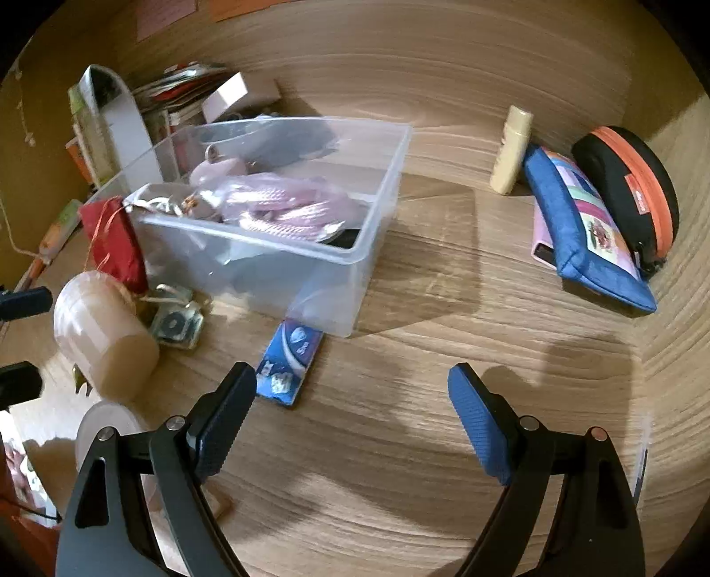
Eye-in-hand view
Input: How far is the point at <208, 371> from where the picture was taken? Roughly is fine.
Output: Estimated at 0.14 m.
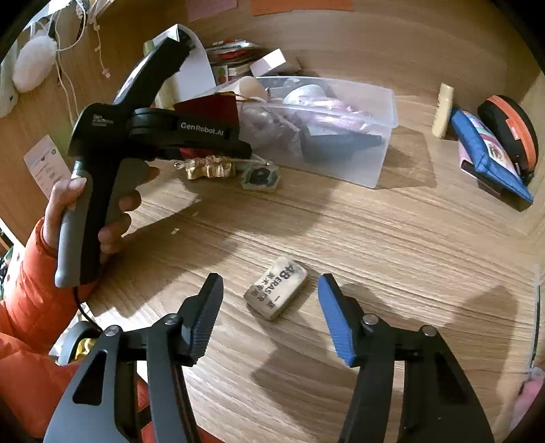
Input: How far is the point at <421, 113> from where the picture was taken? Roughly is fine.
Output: Estimated at 0.28 m.
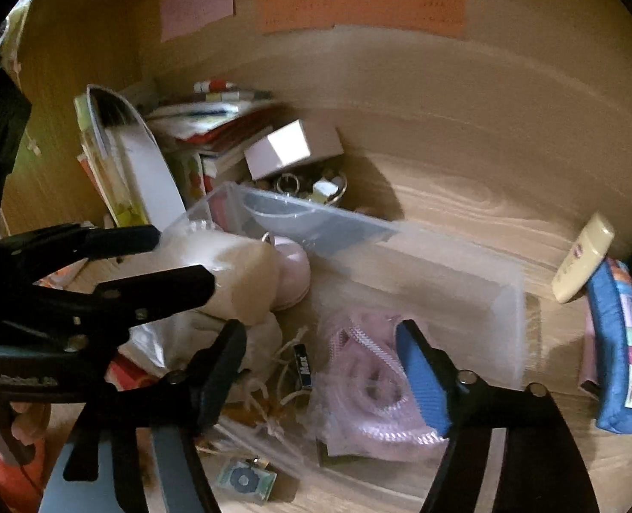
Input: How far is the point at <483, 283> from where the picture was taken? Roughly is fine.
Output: Estimated at 0.16 m.
